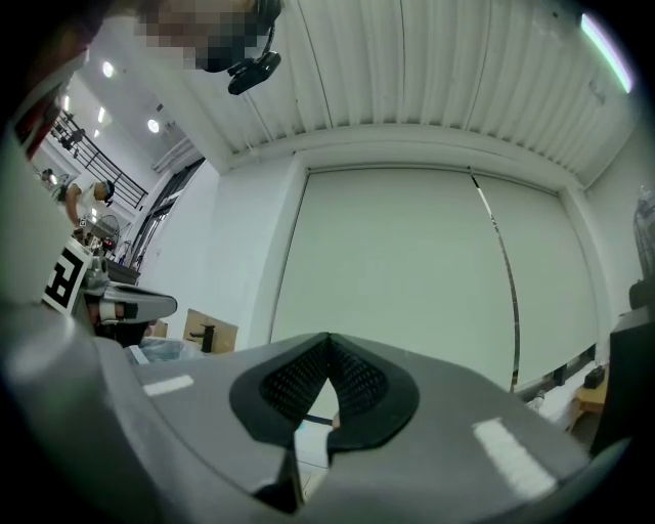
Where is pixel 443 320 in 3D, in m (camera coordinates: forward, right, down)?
(0.747, 0.671, 0.368)

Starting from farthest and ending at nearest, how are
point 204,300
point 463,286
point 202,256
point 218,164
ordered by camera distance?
point 218,164
point 202,256
point 204,300
point 463,286

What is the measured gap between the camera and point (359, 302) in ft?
2.969

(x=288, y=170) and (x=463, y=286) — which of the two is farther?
(x=288, y=170)

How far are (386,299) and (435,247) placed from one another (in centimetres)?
49.6

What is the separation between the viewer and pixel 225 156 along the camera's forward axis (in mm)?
1510

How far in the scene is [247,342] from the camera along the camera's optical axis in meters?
0.749

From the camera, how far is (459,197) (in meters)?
1.019

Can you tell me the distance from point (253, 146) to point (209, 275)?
5.114ft

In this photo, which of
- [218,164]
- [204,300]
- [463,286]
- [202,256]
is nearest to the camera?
[463,286]

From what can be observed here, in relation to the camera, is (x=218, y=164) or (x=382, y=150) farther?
(x=218, y=164)

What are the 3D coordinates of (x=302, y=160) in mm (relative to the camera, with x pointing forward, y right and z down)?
(1373, -267, -975)

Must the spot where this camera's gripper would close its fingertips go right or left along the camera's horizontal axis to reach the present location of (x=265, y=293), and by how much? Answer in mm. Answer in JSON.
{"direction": "left", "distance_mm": 400}

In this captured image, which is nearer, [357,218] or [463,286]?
[463,286]

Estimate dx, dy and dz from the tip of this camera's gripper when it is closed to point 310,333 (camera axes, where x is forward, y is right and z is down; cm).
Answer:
(79.0, -10.9, 41.2)

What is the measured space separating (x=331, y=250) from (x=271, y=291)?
49.7 centimetres

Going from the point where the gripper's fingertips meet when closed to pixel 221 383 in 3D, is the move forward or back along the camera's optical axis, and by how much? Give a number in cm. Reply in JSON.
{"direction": "back", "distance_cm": 6.3}

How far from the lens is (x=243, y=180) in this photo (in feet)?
4.723

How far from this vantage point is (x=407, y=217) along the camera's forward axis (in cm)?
105.1

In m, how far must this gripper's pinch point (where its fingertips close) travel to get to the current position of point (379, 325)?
0.850

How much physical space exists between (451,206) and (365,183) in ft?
2.435

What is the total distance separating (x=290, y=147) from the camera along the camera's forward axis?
1373 mm

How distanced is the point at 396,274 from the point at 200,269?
1.512m

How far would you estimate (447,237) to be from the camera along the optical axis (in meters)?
0.923

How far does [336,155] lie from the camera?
133.2cm

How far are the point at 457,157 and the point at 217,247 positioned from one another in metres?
2.320

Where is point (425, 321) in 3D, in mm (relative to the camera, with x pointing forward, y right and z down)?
(773, 556, 370)
